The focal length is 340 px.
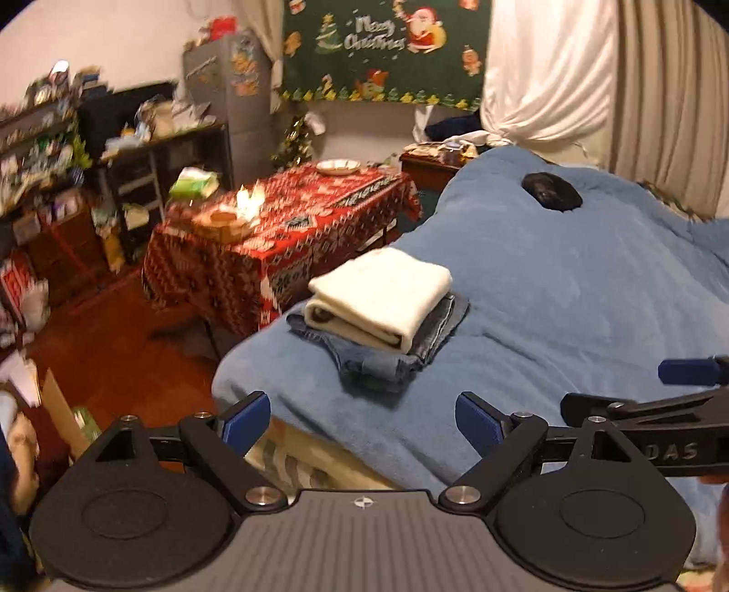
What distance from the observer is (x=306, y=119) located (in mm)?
2299

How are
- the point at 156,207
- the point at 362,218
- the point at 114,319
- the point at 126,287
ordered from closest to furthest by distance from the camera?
the point at 362,218 → the point at 114,319 → the point at 126,287 → the point at 156,207

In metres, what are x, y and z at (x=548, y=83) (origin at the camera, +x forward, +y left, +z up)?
(1.334, -1.024, 1.304)

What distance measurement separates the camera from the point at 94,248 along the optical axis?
5.772 ft

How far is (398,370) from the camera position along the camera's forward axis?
0.331 metres

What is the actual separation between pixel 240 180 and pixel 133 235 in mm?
904

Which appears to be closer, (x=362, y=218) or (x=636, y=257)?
(x=636, y=257)

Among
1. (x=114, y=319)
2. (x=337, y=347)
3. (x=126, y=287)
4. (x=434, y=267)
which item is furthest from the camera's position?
(x=126, y=287)

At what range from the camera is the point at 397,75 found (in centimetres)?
175.3

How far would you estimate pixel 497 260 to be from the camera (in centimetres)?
67.7

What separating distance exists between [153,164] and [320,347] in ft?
7.791

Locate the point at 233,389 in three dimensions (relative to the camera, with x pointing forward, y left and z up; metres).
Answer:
(0.383, 0.157, -0.085)

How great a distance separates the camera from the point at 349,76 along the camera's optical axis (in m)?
1.884

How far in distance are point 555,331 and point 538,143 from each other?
1.635m

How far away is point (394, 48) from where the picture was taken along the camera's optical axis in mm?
1648

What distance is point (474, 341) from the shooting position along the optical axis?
0.456 metres

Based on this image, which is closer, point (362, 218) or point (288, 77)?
point (362, 218)

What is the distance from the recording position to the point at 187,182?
873 millimetres

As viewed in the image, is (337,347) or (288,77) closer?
(337,347)

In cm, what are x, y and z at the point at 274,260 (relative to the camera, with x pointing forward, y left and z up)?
(80.2, 21.9, 14.0)

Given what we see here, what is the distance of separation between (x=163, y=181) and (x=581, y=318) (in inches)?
102.13

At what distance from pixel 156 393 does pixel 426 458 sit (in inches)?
47.63

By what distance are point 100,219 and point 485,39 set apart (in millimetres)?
2635
